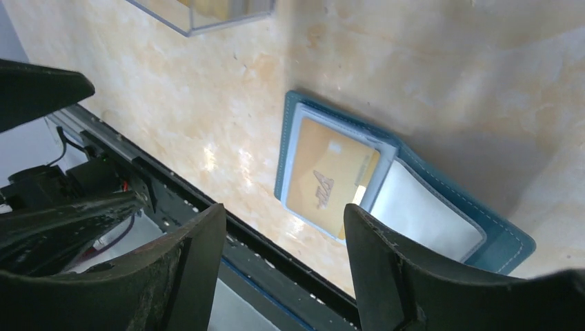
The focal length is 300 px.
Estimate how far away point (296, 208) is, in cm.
23.8
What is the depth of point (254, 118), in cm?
24.0
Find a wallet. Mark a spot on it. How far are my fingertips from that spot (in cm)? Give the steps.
Where the fingertips would meet: at (284, 208), depth ≈ 14.9 cm
Wallet: at (348, 163), depth ≈ 18.6 cm
Ahead = object depth − fingertip depth = 18.6 − 14.9 = 3.7 cm
Right of the fingertips ≈ 3.8 cm
Down from the fingertips ≈ -2.3 cm
Total distance = √(ahead² + right² + down²) = √(3.7² + 3.8² + (-2.3)²) = 5.8 cm
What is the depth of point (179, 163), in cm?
35.8
